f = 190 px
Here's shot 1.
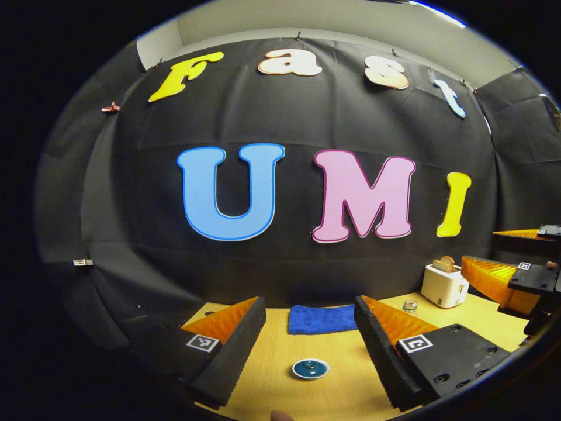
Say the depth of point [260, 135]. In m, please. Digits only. 0.52
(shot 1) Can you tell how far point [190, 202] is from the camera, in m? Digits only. 0.52
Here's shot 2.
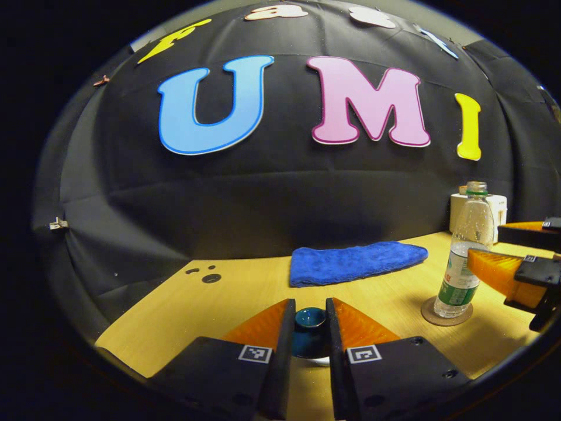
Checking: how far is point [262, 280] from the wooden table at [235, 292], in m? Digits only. 0.08
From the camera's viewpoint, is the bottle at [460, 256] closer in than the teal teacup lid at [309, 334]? nope
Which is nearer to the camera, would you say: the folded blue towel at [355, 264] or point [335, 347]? point [335, 347]
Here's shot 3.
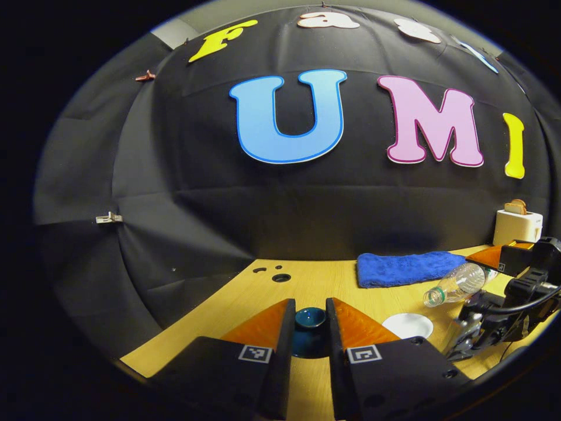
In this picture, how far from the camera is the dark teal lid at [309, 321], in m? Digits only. 0.11
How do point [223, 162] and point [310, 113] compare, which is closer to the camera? point [310, 113]
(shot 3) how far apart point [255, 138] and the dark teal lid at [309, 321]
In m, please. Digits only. 0.47
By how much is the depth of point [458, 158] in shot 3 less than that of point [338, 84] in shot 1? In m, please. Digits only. 0.20
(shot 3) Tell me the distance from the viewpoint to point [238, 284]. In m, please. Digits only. 0.46
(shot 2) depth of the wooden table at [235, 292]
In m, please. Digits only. 0.37
